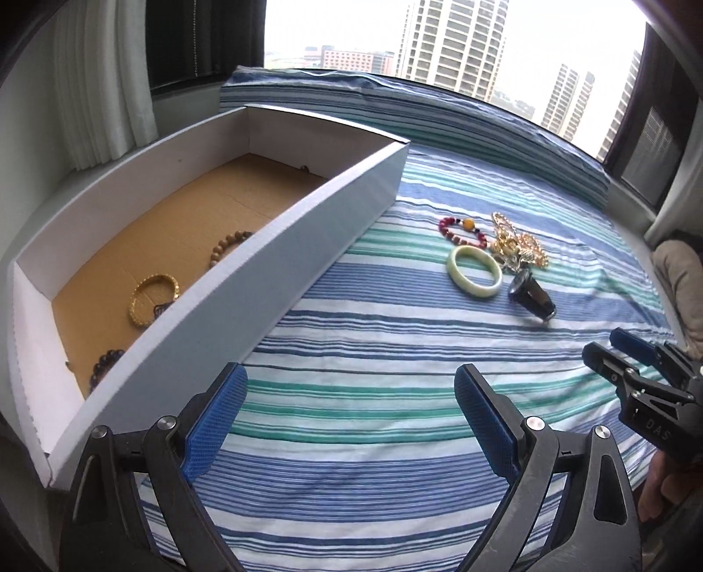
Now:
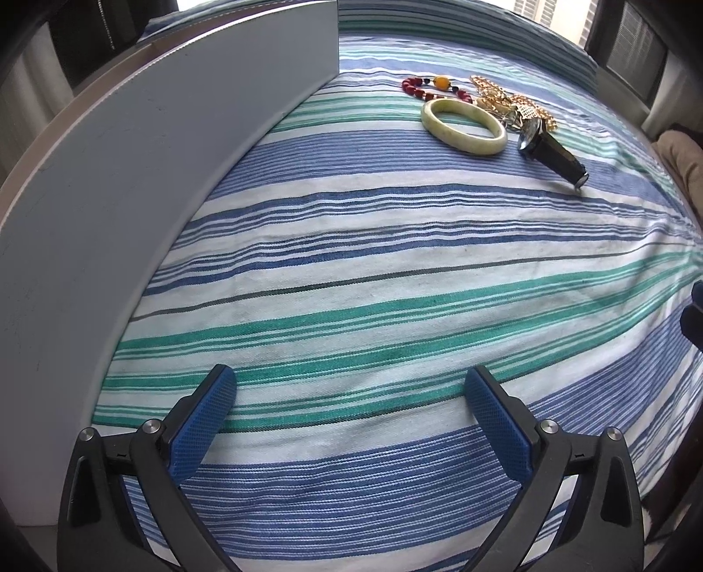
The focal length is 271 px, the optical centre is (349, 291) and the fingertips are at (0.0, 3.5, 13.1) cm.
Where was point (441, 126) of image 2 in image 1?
[458, 275]
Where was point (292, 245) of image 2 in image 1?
[359, 346]
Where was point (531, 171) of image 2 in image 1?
[512, 310]
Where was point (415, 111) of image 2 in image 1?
[444, 254]
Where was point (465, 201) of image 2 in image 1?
[461, 333]
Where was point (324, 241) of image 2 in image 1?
[377, 348]
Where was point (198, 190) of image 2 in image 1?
[300, 291]
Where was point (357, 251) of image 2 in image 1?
[394, 357]
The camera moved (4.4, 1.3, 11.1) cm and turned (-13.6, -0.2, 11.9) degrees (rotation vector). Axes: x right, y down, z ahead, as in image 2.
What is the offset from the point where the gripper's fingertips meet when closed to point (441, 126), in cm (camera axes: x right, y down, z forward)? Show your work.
Same point in image 1: (458, 275)
Lens distortion: too large to triangulate
Depth ≈ 17.3 cm
Right of the camera ≈ 7.1 cm
Down from the camera ≈ -12.7 cm
From the fingertips = (right, down, depth) − fingertips = (7.1, -12.7, 17.3) − (0.0, 3.5, 13.1) = (7.1, -16.2, 4.2) cm
Is that point where the fingertips would close? no
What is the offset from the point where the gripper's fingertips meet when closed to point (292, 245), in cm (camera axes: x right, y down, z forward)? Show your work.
Same point in image 1: (359, 346)
Lens distortion: small
Without the rotation = (359, 346) rotated by (13.6, 0.2, -11.9) degrees = (364, 278)
Shift in x = 364 − 292 = 72 px
Pixels from centre = 364 − 349 = 15 px
Depth = (focal length × move right − pixels from centre × move ahead) ÷ shift = (271 × 4.4 − 15 × 11.1) ÷ 72 = (1192.4 − 166.5) ÷ 72 = 1025.9 ÷ 72 = 14.2 cm
Right of the camera = (x − centre x) × depth ÷ focal length = (292 − 349) × 14.2 ÷ 271 = -3.0 cm
Down from the camera = (y − centre y) × depth ÷ focal length = (245 − 291) × 14.2 ÷ 271 = -2.4 cm
From the fingertips = (right, down, depth) − fingertips = (-3.0, -2.4, 14.2) − (0.0, 3.5, 13.1) = (-3.0, -5.9, 1.1) cm
Is that point where the fingertips would close? no
